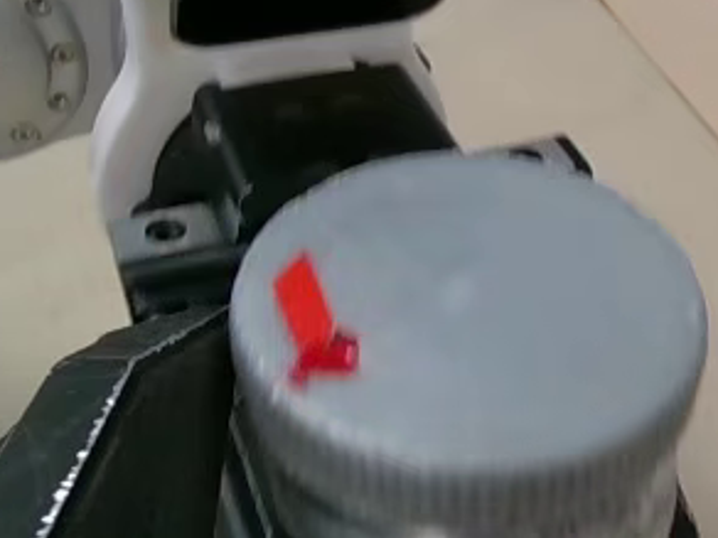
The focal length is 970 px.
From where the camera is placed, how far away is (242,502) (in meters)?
0.112

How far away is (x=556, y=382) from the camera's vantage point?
0.085 meters

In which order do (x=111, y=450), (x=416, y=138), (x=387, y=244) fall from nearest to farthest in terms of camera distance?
(x=111, y=450) < (x=387, y=244) < (x=416, y=138)

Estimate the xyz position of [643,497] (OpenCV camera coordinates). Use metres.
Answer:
(0.027, 0.022, 0.089)

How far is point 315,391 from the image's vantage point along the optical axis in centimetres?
8.6

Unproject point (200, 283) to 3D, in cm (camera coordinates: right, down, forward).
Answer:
(-2.1, 0.2, 13.8)

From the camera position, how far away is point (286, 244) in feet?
0.333

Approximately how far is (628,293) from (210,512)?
0.044m

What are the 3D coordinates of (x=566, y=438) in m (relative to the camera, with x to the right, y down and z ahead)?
(0.018, 0.014, 0.081)

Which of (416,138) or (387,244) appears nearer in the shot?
(387,244)

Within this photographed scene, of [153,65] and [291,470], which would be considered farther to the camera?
[153,65]

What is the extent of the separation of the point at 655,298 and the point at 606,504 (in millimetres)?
21

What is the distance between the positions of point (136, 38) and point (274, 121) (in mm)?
25

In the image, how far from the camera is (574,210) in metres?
0.103

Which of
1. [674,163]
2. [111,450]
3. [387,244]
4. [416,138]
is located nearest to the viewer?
[111,450]

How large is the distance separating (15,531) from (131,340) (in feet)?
0.080

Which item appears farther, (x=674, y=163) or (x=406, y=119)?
(x=674, y=163)

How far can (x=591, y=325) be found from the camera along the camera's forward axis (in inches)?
3.54

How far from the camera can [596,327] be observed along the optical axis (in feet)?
0.294

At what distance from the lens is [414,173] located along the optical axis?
11.0 centimetres

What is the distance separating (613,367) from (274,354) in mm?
31

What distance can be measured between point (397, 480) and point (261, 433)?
0.049ft

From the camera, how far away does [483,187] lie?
0.107m
